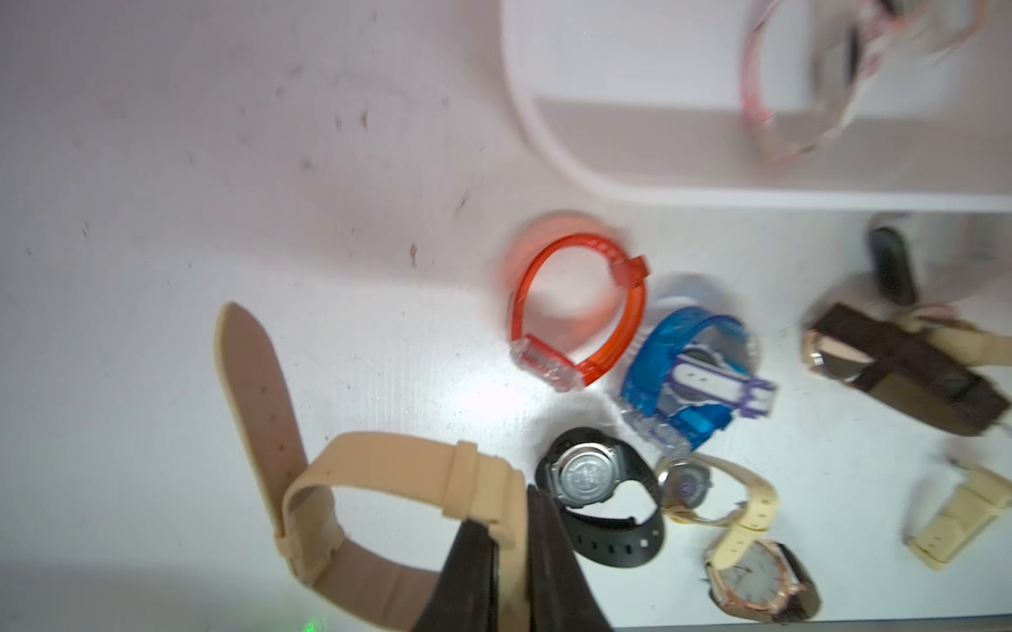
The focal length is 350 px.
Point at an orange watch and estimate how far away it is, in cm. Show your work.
Location: (532, 354)
Opposite edges: (539, 377), (613, 241)
Size in the image = sqrt((613 - 539)^2 + (377 - 241)^2) = 155 px
Real size ≈ 7.4 cm
Depth = focal length * real size / size in the image = 350 * 7.4 / 155 = 16.7 cm
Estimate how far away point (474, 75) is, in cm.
16.7
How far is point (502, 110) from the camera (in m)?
0.171
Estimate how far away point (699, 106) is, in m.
0.176
